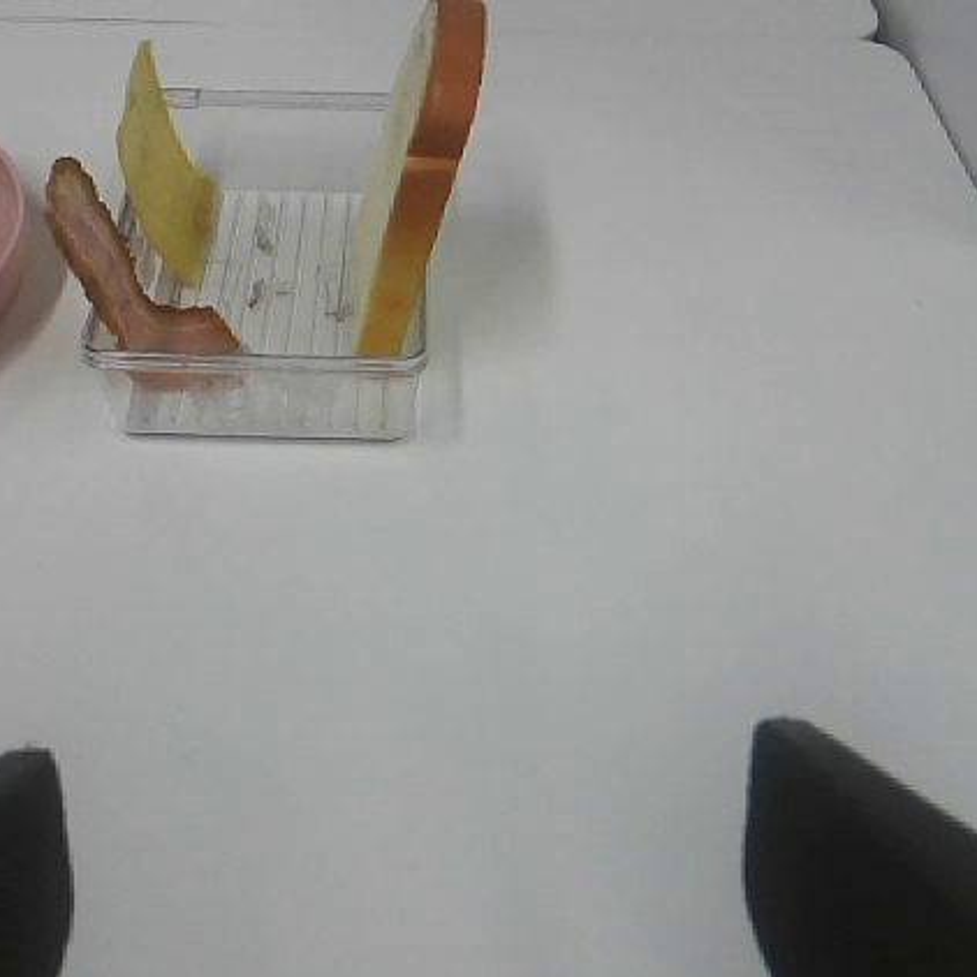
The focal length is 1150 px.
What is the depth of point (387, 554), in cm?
43.8
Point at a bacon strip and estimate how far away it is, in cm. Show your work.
Pixel: (89, 237)
Edge pixels: (47, 197), (192, 353)
Size in the image = √((192 - 47)² + (353 - 197)²) = 213 px
Actual size ≈ 7.9 cm
Distance = focal length · actual size / size in the image = 1150 · 7.9 / 213 = 42.7 cm
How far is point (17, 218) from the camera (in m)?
0.52
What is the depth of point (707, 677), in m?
0.40
